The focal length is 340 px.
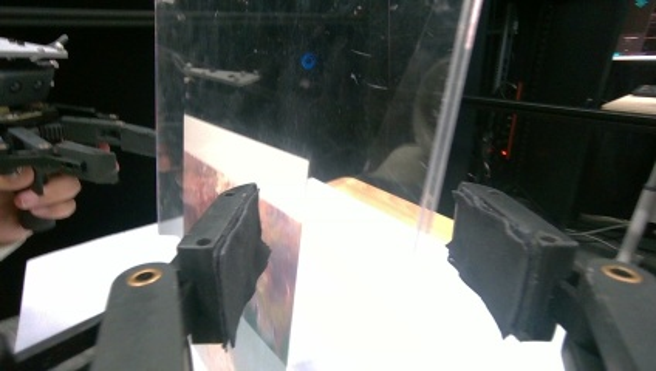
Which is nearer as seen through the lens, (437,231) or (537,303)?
(537,303)

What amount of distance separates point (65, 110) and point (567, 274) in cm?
38.1

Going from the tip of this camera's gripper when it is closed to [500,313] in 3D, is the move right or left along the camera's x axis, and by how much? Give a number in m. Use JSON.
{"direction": "right", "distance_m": 0.031}

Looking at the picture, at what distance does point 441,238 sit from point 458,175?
124.7cm

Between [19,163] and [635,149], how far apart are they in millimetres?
2065

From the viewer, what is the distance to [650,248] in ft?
4.92

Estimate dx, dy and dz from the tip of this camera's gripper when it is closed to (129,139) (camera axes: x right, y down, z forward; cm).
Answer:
(-19.0, -4.8, 19.3)

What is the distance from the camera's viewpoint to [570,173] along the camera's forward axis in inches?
62.20

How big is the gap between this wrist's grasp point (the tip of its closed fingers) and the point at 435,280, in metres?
0.35

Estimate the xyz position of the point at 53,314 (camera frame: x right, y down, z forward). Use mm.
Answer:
(-308, 146, 375)

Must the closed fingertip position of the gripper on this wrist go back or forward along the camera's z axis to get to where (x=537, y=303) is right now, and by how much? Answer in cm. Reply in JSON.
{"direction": "back", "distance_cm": 4.4}

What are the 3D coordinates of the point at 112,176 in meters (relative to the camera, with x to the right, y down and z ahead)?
(-0.162, -0.006, 0.251)

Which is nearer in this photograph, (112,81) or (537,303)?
(537,303)

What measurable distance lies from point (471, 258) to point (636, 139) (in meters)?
1.97

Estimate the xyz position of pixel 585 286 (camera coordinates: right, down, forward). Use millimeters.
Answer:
(46, 18, 60)

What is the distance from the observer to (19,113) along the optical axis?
10.74 inches

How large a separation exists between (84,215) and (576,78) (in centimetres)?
196.1

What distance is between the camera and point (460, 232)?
96 millimetres

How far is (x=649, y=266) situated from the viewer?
54.93 inches

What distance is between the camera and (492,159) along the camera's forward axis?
1925 mm

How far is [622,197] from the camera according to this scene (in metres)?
1.60

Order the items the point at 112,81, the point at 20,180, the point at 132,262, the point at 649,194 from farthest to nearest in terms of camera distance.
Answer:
the point at 649,194, the point at 112,81, the point at 132,262, the point at 20,180

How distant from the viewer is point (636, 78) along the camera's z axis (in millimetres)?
1484

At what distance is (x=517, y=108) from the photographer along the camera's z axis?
1.03m

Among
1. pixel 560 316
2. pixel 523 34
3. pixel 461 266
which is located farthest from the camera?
pixel 523 34

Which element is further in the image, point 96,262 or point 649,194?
point 649,194

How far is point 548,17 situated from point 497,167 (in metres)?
0.79
